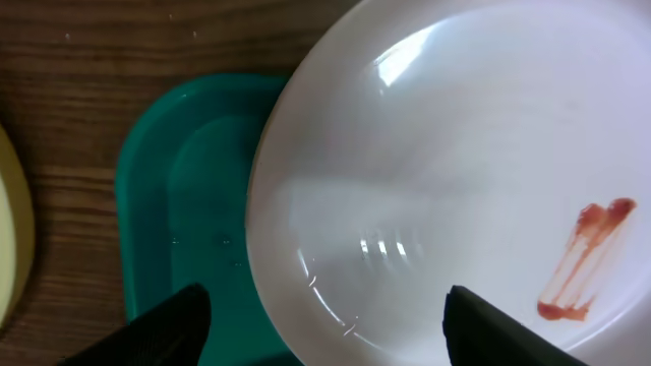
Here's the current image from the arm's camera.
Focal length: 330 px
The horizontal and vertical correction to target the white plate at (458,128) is 5.2 cm to the right and 3.5 cm up.
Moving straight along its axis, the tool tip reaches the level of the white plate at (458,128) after 5.4 cm.
